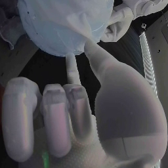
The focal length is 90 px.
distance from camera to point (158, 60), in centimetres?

Around 137.1 centimetres.

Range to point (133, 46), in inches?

Around 63.4 inches.

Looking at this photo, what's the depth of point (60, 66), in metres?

Around 0.710 metres.

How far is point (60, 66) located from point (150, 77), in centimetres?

Around 170.0 centimetres.

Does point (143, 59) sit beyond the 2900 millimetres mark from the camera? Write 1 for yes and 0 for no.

0

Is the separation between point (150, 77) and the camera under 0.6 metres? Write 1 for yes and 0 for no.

0

